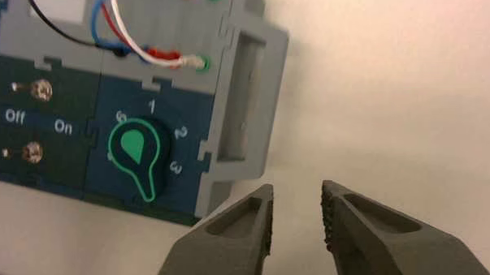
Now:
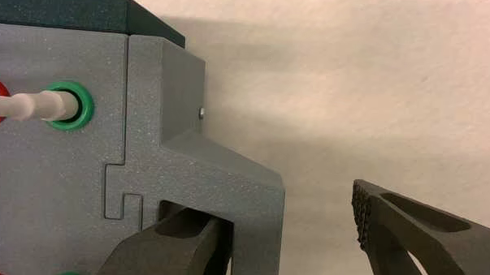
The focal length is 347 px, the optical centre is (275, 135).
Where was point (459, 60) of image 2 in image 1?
out of view
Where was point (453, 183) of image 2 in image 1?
out of view
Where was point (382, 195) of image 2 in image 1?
on the gripper
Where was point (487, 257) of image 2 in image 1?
on the gripper
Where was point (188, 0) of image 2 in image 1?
out of view
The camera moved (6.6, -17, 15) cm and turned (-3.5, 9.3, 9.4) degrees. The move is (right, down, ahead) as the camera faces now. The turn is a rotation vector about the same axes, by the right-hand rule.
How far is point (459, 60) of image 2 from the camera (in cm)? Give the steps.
Match in image 1: out of view, so can't triangulate
Estimated depth ≈ 18.8 cm
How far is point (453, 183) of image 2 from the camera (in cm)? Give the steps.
Match in image 1: out of view, so can't triangulate
Estimated depth ≈ 19.6 cm
